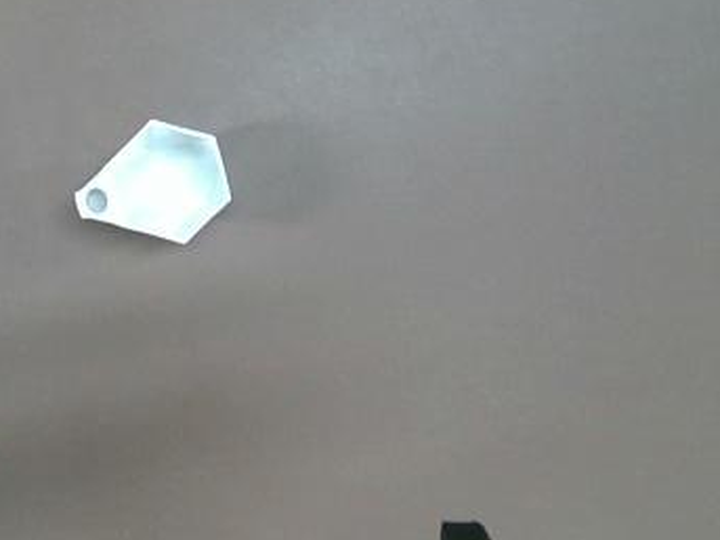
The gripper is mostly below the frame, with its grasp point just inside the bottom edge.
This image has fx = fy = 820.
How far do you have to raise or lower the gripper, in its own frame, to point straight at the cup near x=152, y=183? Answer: up: 2.1 inches
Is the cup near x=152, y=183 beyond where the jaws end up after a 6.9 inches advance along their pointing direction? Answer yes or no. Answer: yes
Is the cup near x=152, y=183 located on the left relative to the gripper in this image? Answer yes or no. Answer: yes
